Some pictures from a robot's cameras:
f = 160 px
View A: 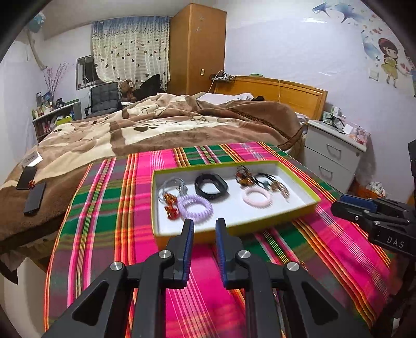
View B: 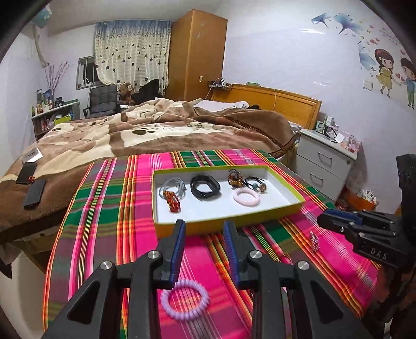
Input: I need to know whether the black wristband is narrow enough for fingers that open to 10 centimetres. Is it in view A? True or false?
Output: true
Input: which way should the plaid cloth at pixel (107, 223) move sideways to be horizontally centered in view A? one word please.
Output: right
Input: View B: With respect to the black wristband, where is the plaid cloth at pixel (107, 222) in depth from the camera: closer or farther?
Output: closer
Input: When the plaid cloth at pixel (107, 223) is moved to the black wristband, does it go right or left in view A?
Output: right
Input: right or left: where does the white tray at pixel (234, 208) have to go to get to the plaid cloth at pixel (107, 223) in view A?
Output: left
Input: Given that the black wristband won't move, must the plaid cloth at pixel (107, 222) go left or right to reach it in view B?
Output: right
